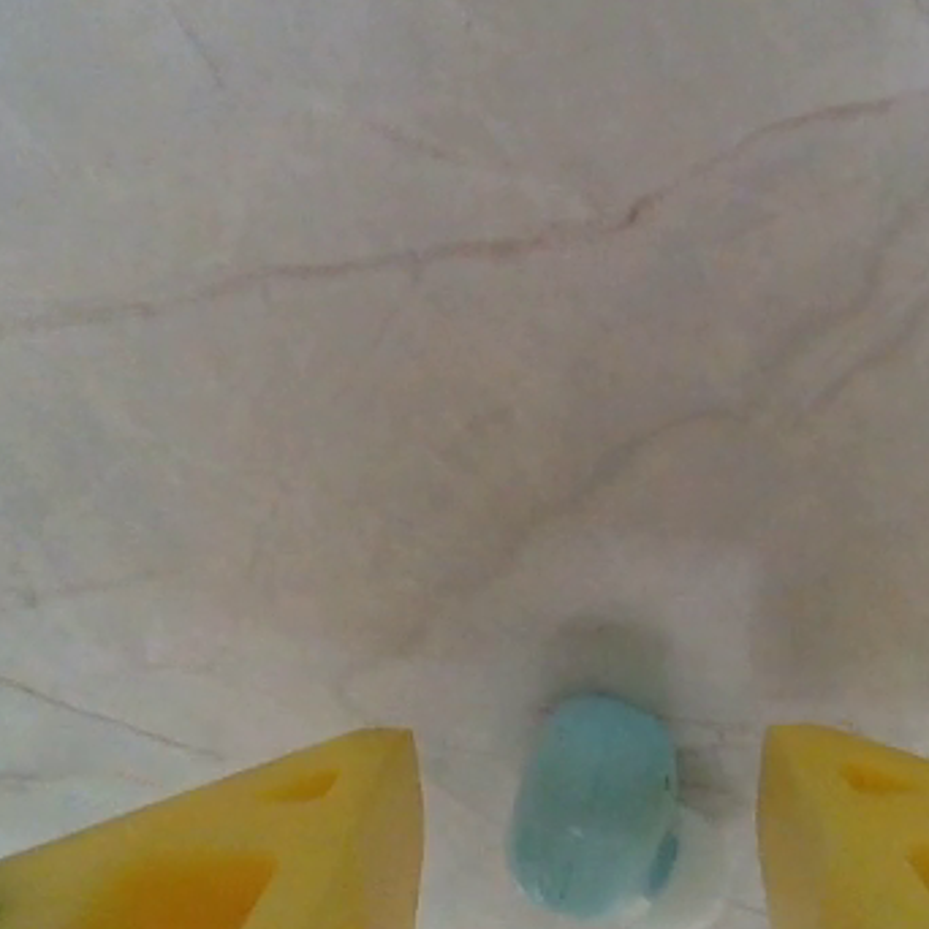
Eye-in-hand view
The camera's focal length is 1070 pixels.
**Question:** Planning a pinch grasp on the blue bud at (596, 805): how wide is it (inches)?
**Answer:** 0.6 in

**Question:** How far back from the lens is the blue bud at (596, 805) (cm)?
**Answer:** 9.7 cm

